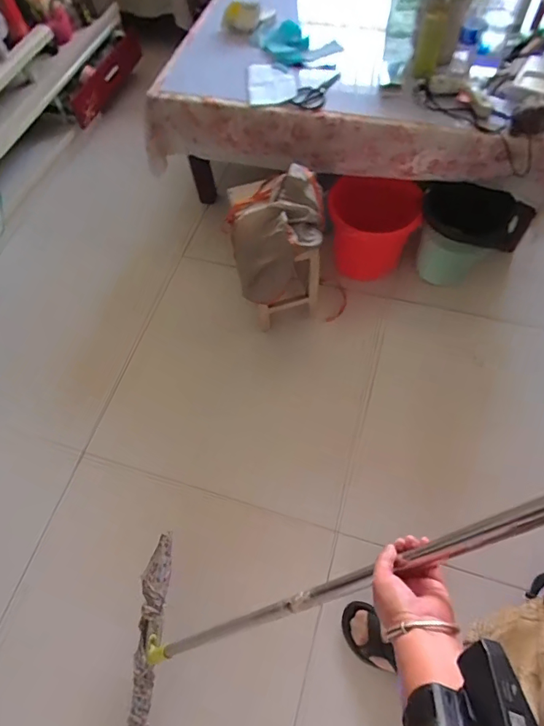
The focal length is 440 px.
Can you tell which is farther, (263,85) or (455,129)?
(263,85)

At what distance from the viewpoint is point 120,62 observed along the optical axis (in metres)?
2.33

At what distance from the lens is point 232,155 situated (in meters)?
1.52

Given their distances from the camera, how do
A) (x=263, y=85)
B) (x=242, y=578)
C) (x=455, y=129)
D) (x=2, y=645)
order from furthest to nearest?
(x=263, y=85)
(x=455, y=129)
(x=2, y=645)
(x=242, y=578)

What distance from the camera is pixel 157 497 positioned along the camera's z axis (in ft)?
4.39

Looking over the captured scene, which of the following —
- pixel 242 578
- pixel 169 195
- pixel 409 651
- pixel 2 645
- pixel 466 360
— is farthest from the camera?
pixel 169 195

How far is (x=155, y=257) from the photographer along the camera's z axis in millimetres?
1702

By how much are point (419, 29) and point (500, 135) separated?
21.21 inches

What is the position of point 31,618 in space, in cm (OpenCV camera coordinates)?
(-62.5, 66.2, 113.3)

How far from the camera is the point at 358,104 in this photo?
137.4cm

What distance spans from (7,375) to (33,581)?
0.91m

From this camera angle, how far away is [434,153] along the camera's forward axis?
125.5cm

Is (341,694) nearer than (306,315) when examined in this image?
Yes

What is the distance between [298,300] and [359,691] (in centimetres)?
105.2

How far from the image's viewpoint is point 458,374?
1.65 meters

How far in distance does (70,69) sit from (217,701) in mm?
2645

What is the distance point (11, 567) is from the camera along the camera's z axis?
117.6cm

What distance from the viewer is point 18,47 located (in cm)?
185.5

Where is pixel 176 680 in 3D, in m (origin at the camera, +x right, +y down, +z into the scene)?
(-0.215, 0.715, 0.983)

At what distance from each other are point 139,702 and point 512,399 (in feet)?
4.83

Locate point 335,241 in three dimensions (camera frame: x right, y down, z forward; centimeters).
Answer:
(20.0, -38.3, 137.3)

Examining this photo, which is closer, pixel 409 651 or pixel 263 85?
pixel 409 651

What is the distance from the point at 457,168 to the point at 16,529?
1.63m
